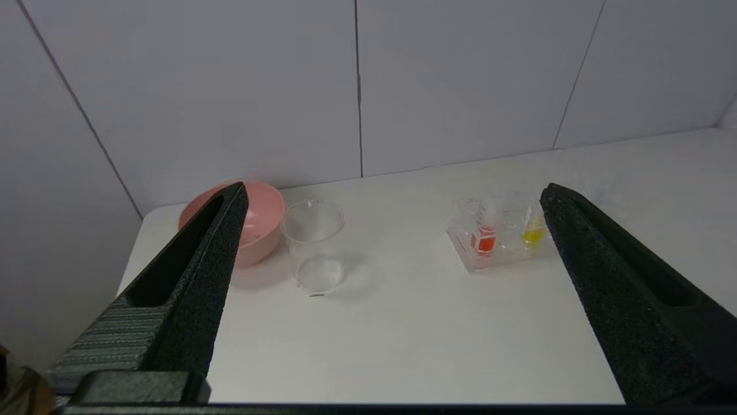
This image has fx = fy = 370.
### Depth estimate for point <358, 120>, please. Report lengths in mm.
Its depth is about 622 mm.

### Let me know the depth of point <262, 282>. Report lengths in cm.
That's 51.7 cm.

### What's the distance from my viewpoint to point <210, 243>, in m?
0.090 m from the camera.

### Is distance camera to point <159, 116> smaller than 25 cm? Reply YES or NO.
NO.

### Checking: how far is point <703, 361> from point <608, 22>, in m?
My estimate is 0.709 m.

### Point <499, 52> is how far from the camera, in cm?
I'd estimate 59.1 cm.

